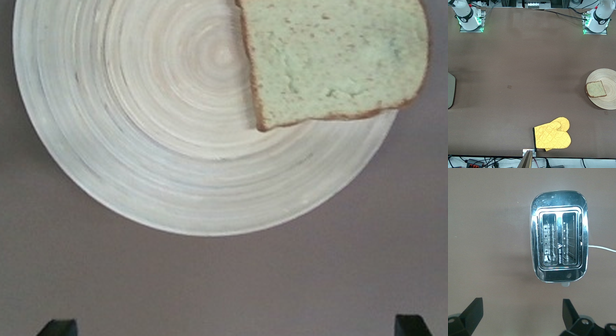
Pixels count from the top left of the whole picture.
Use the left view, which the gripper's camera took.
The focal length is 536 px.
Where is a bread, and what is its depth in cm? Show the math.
Location: (334, 52)
Edge pixels: (248, 60), (427, 36)
Span in pixels = sqrt((427 - 248)^2 + (60 - 36)^2) = 181 px
Actual span: about 14.1 cm
Distance from the camera = focal length * actual span / span in pixels = 536 * 14.1 / 181 = 41.8 cm
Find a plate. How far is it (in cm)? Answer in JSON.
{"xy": [132, 52], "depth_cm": 41.9}
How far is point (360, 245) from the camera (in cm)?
53.7
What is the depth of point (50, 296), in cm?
48.1
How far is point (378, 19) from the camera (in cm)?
41.0
